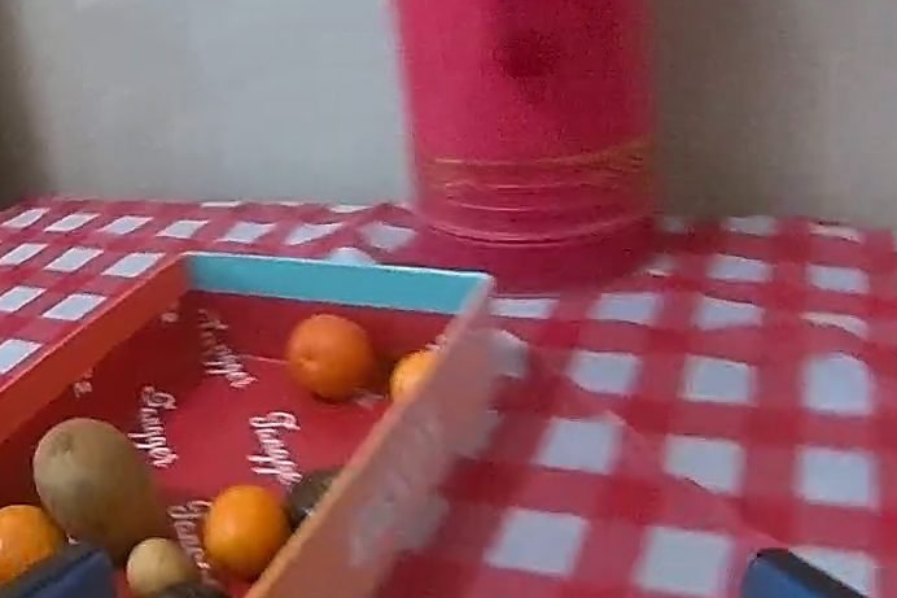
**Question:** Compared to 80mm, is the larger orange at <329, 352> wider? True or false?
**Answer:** False

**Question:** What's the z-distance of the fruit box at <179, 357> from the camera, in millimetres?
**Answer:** 478mm

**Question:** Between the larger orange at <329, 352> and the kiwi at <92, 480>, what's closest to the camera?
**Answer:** The kiwi

